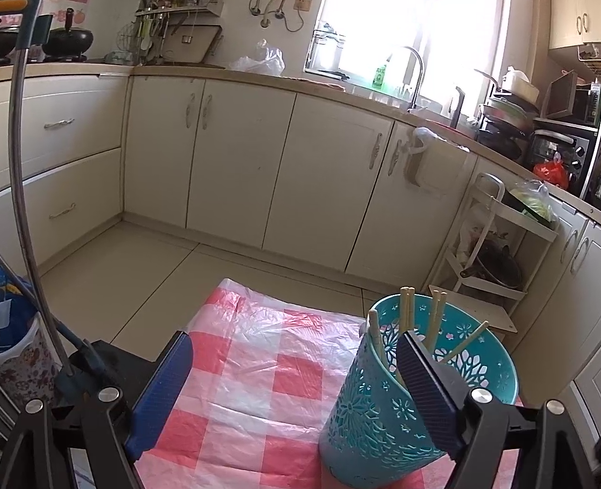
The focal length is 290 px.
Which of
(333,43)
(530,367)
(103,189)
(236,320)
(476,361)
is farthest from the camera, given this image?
(333,43)

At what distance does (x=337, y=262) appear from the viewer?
124.7cm

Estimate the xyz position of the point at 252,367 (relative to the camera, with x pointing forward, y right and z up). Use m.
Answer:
(0.306, -0.053, -0.138)

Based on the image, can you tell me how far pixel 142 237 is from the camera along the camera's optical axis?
1235 millimetres

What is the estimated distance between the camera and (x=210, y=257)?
4.068 feet

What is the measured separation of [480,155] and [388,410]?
1136mm

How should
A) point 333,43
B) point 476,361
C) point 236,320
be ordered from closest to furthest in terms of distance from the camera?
point 476,361 → point 236,320 → point 333,43

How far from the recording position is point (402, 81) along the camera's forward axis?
1.385 metres

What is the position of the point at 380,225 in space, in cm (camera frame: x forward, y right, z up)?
(114.4, 32.2, 7.7)

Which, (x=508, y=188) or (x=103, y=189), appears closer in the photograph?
(x=508, y=188)

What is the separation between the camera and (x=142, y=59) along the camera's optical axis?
4.056 ft

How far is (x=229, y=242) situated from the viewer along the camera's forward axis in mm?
1279

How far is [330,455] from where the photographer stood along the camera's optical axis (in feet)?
0.692

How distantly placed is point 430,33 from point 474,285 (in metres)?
1.417

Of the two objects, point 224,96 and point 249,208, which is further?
point 249,208

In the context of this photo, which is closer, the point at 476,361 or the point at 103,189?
the point at 476,361

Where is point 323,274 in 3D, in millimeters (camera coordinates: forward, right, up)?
(1287, 101, -130)

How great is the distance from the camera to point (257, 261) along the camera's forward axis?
1.303 m

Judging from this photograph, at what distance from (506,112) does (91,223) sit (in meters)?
1.997

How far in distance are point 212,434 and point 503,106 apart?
160.4cm

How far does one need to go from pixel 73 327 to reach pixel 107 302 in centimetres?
16.7

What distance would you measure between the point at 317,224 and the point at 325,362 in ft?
2.865

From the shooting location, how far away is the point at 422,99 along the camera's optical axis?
140.8 cm
